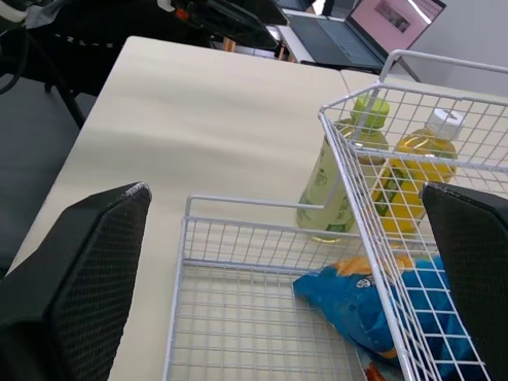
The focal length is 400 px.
(1) How wide is the white cap at (x=444, y=124), so I know how far to open the claw?
Solution: Something like 2.5 cm.
(2) Which is farther from the spot the photo was taken from, the laptop at (x=396, y=10) or the yellow bottle at (x=334, y=217)?
Solution: The laptop is the more distant one.
